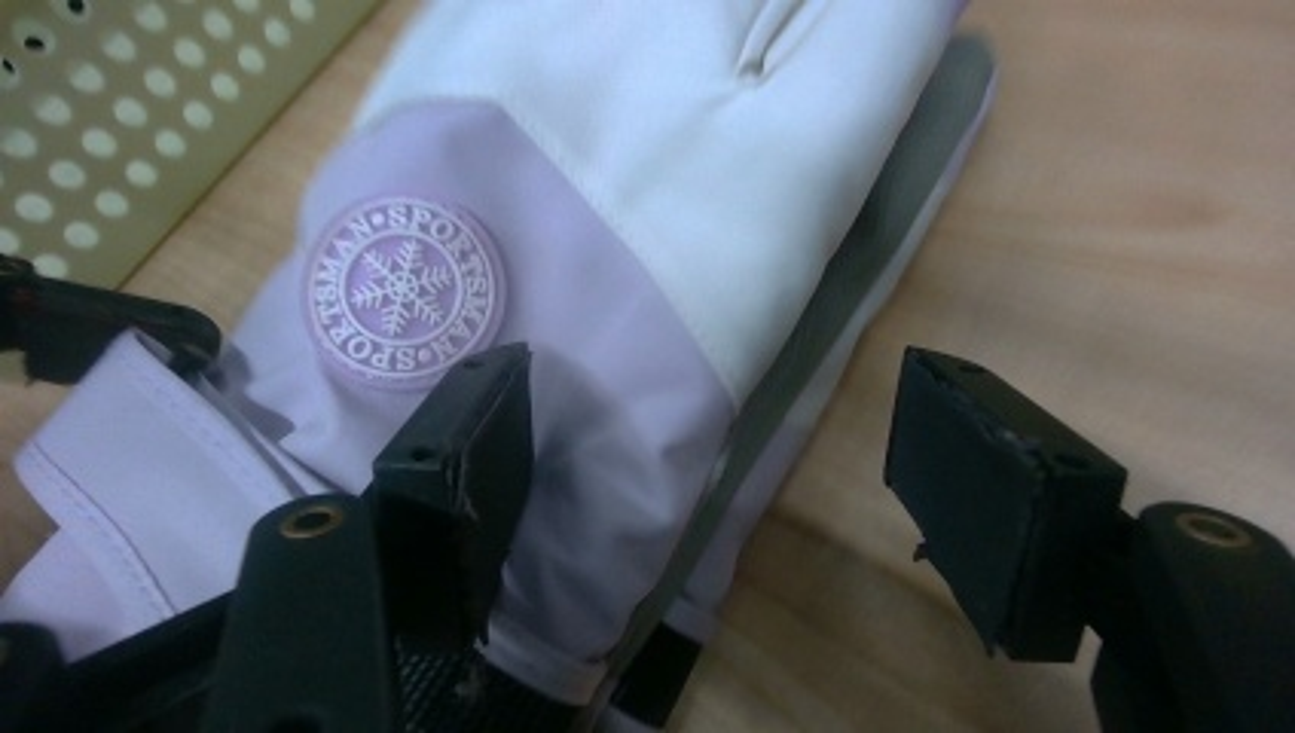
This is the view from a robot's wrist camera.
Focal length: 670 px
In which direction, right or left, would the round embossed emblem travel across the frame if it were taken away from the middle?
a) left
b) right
a) left
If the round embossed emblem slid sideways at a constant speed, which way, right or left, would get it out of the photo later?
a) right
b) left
a) right
